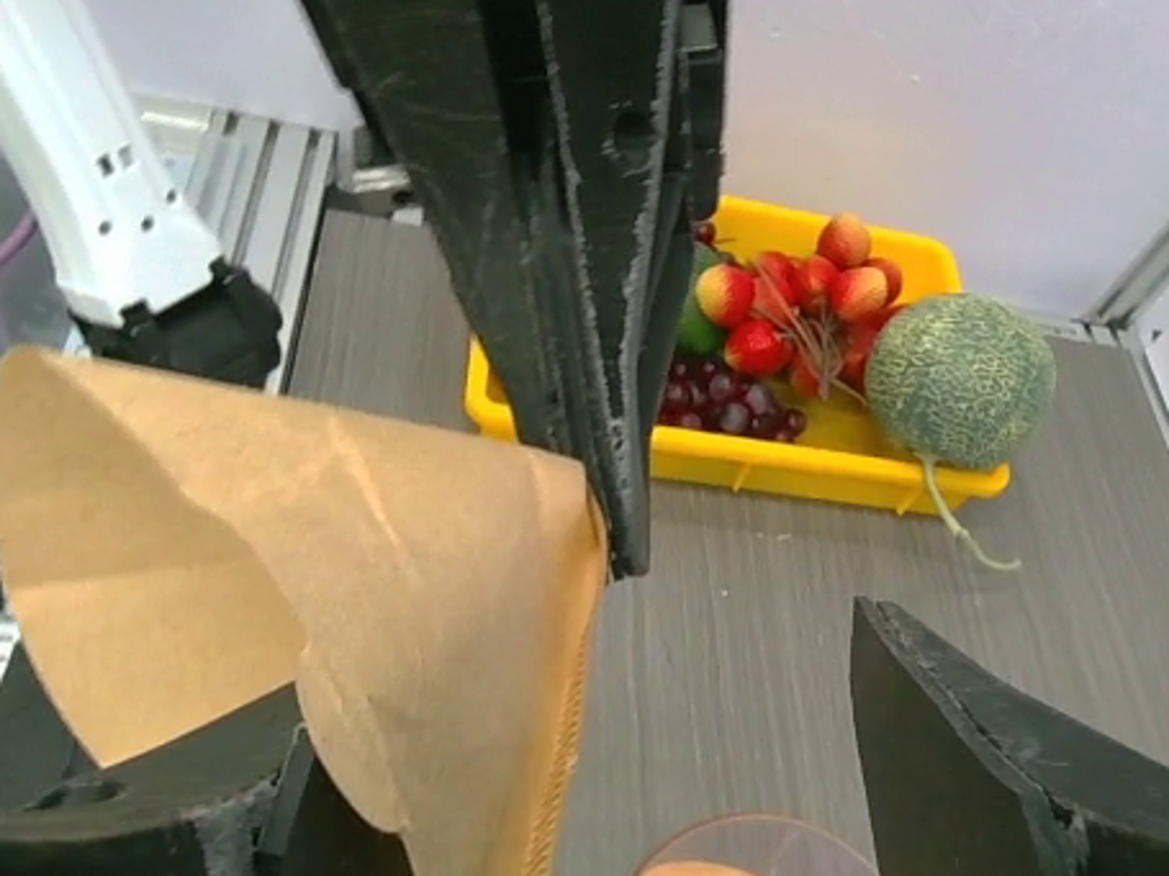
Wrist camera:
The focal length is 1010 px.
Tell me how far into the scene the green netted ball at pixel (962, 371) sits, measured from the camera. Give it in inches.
24.2 in
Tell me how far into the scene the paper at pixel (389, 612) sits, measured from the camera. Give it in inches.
3.9 in
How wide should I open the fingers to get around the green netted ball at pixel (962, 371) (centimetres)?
11.2 cm
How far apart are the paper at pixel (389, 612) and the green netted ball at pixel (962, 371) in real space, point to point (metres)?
0.560 m
